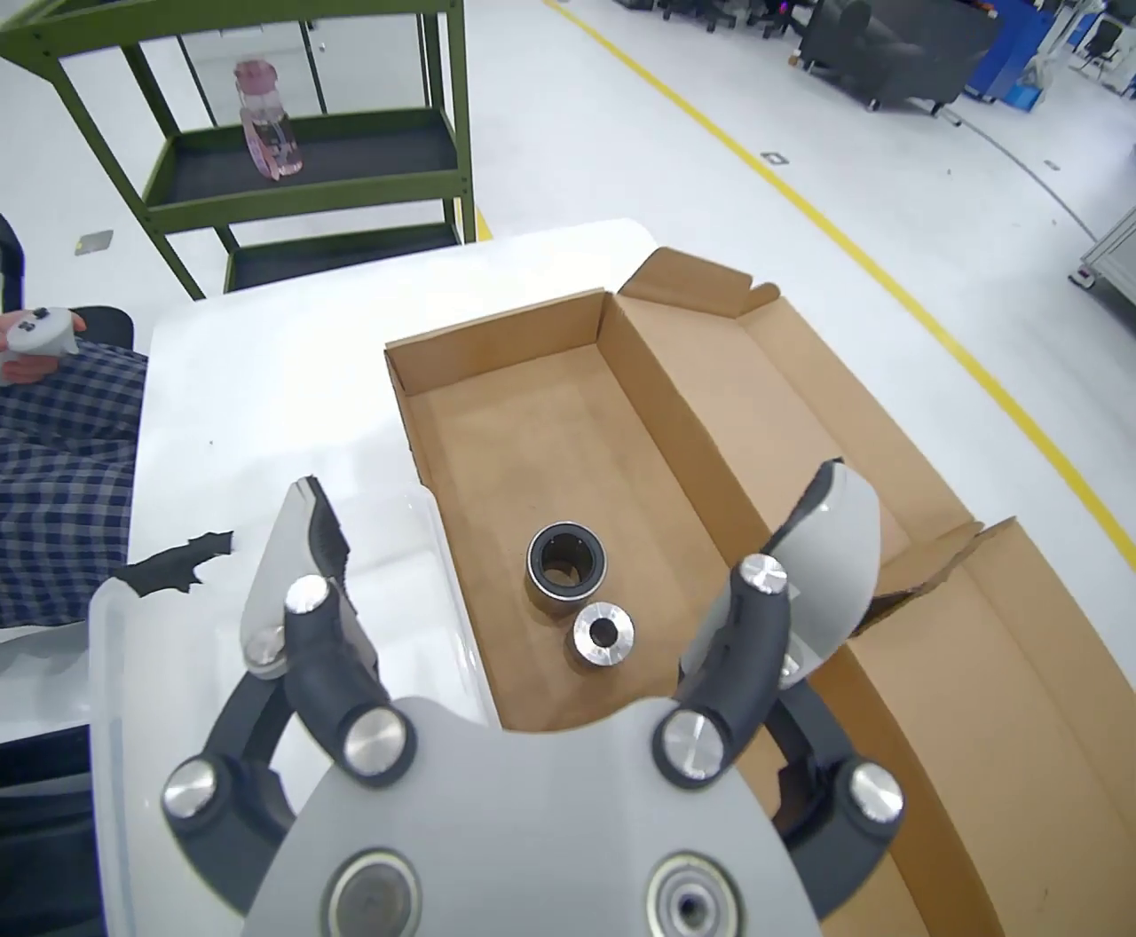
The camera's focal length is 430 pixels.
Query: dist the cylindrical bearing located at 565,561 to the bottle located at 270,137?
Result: 1.113 meters.
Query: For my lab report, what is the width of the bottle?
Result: 0.090 meters.
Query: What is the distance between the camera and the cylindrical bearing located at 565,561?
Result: 0.308 meters.
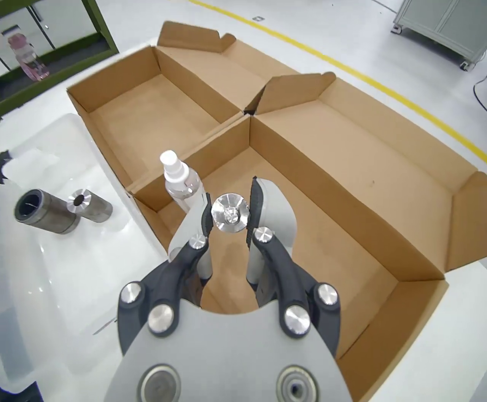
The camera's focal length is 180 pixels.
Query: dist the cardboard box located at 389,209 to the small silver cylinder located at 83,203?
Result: 0.406 meters.
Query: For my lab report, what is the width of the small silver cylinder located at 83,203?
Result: 0.036 meters.
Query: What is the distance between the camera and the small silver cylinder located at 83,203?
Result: 0.253 meters.
